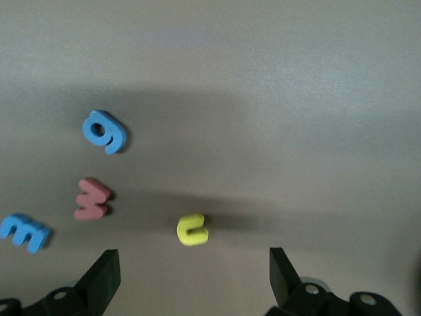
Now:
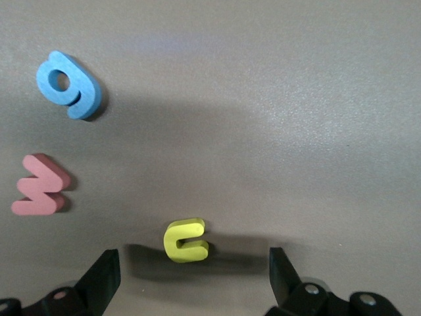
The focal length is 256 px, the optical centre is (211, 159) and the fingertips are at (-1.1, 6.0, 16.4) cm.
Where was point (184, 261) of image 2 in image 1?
[192, 245]
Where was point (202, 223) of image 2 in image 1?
[202, 217]
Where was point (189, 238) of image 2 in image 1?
[194, 228]
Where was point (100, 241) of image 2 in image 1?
[134, 232]
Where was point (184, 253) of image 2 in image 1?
[191, 239]
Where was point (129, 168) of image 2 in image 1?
[149, 182]
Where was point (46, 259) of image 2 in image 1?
[99, 247]
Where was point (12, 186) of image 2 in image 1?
[73, 201]
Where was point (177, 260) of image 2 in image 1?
[186, 244]
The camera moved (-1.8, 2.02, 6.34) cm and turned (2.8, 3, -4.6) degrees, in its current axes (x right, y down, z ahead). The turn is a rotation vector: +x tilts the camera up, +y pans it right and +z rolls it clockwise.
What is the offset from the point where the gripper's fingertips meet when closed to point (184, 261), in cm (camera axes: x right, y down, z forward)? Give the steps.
Same point in image 1: (192, 245)
Lens distortion: small, but there's too little parallax to triangulate reliably
Estimated depth ≈ 14.6 cm
Right of the camera = (x − centre x) × depth / focal length = (184 − 211) × 14.6 / 256 = -1.5 cm
Down from the camera = (y − centre y) × depth / focal length = (261 − 159) × 14.6 / 256 = 5.8 cm
Offset = (right, down, depth) − fingertips = (-1.5, 5.8, 14.6) − (-1.1, 6.0, 16.4) = (-0.4, -0.2, -1.8) cm
Would closing now pinch that exact spot? yes
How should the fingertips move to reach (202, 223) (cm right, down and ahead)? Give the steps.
Same point in image 1: (202, 217)
Lens distortion: small
With the camera's turn undone = (202, 217) rotated by (-2.8, -3, 4.6) degrees = (183, 229)
Disparity in x = 183 − 202 = -19 px
Pixels from centre = 183 − 211 = -28 px
Depth = (focal length × move right − pixels from centre × move ahead) / disparity = (256 × (-1.8) − (-28) × 6.34) / (-19) = (-460.8 − (-177.52)) / (-19) = -283.28 / (-19) = 14.9 cm
Right of the camera = (x − centre x) × depth / focal length = (202 − 211) × 14.9 / 256 = -0.5 cm
Down from the camera = (y − centre y) × depth / focal length = (223 − 159) × 14.9 / 256 = 3.7 cm
Offset = (right, down, depth) − fingertips = (-0.5, 3.7, 14.9) − (-1.1, 6.0, 16.4) = (0.6, -2.3, -1.5) cm
Would closing now pinch that exact spot? no
